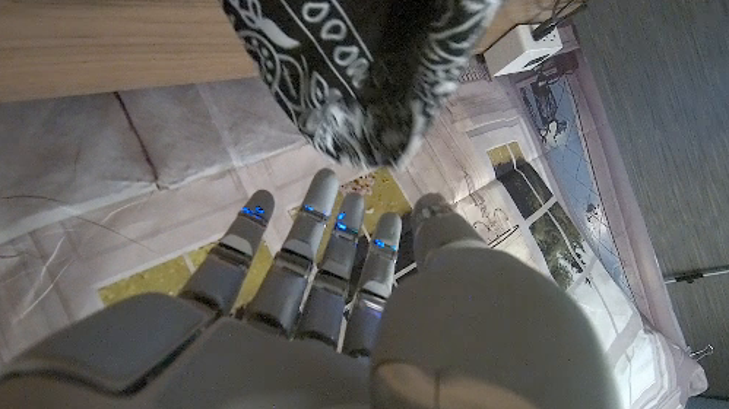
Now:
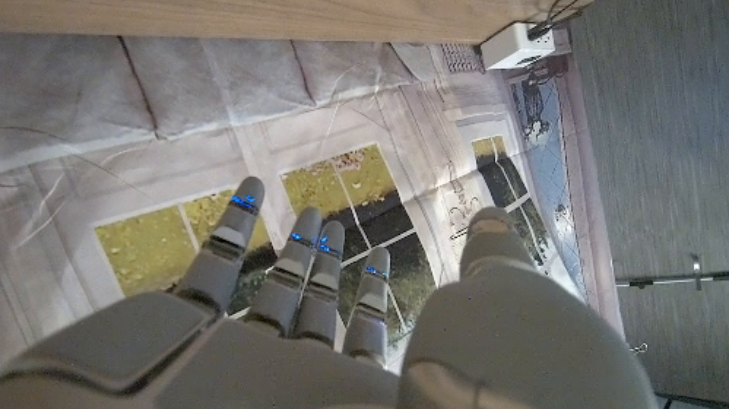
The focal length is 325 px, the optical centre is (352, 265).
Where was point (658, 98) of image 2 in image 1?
[676, 82]
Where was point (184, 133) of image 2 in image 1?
[186, 180]
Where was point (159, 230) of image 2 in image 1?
[165, 283]
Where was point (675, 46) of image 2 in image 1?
[687, 27]
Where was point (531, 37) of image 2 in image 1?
[536, 37]
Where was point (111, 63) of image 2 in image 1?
[108, 120]
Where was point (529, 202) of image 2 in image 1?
[557, 205]
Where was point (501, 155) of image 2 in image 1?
[520, 161]
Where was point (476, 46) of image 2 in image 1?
[479, 54]
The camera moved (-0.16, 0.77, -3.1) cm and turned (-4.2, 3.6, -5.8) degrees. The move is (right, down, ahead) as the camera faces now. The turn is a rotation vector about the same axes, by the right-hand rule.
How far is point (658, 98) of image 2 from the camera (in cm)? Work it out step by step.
Match in image 1: (676, 82)
Lens distortion: small, but non-square pixels can throw off triangulation
Depth ≈ 135.6 cm
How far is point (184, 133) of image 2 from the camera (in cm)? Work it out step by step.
Match in image 1: (186, 180)
Lens distortion: small, but non-square pixels can throw off triangulation
Depth ≈ 34.1 cm
